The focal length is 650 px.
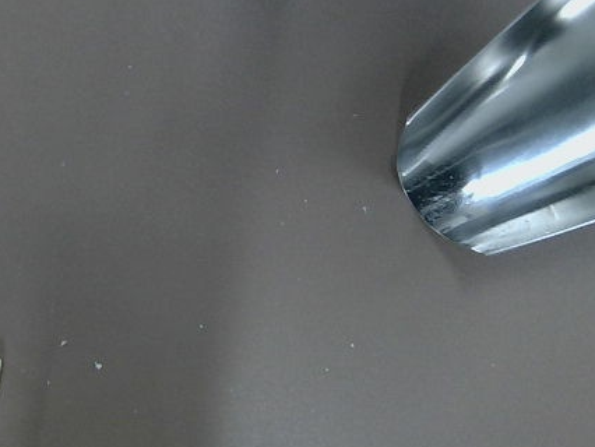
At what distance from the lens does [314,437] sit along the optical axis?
0.988 feet

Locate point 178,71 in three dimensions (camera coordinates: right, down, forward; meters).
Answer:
(-0.055, -0.070, 0.293)

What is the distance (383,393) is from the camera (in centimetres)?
30.1

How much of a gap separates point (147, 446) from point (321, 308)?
0.341ft

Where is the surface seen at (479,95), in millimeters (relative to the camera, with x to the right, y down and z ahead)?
(77, -54, 277)

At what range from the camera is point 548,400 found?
30.3 centimetres

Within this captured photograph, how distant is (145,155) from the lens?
0.29 meters

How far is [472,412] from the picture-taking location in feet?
0.99

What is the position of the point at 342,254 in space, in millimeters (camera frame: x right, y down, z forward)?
(21, 14, 298)

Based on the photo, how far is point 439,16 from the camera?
0.29 meters

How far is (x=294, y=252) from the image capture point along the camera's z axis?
0.976ft

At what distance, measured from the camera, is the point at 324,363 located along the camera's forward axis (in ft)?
0.98

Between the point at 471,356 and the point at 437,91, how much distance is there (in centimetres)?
12.2

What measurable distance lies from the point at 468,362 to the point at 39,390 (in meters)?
0.20

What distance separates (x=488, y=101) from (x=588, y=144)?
45mm

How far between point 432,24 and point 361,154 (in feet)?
0.22

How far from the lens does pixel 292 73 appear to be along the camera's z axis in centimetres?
29.4

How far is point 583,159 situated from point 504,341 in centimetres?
8.8
